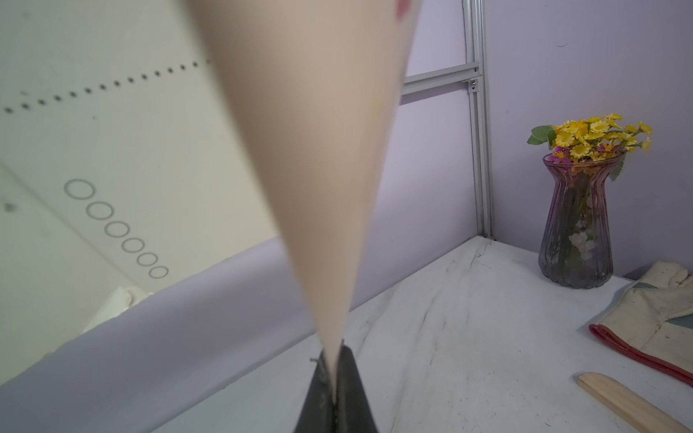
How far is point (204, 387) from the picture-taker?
45.0 centimetres

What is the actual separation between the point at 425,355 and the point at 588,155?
0.38 metres

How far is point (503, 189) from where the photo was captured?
25.86 inches

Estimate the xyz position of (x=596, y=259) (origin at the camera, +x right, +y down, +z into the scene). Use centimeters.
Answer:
(41.8, 6.8, 44.4)

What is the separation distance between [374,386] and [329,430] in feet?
1.24

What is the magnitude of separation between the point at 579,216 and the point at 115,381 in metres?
0.78

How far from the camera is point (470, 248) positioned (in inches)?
25.51

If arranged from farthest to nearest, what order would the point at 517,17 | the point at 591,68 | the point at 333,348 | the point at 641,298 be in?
the point at 517,17 → the point at 591,68 → the point at 641,298 → the point at 333,348

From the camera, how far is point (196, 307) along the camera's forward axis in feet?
1.38

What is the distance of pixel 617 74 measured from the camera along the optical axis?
1.429 ft

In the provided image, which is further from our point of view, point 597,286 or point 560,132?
point 597,286

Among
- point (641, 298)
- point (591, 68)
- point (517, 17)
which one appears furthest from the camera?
point (517, 17)

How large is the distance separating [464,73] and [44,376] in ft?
2.90

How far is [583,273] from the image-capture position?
45.5 cm

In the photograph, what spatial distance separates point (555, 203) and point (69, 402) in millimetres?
828

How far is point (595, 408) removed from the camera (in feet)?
1.00

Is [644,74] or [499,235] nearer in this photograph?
[644,74]

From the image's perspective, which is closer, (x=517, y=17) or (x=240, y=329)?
(x=240, y=329)

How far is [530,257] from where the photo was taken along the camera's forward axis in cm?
57.3

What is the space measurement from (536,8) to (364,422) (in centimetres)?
69.0

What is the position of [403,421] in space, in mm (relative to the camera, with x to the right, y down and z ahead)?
(72, 247, 335)

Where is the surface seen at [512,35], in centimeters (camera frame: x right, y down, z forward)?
(33.9, -34.7, 53.5)

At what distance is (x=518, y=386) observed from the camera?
1.124 ft
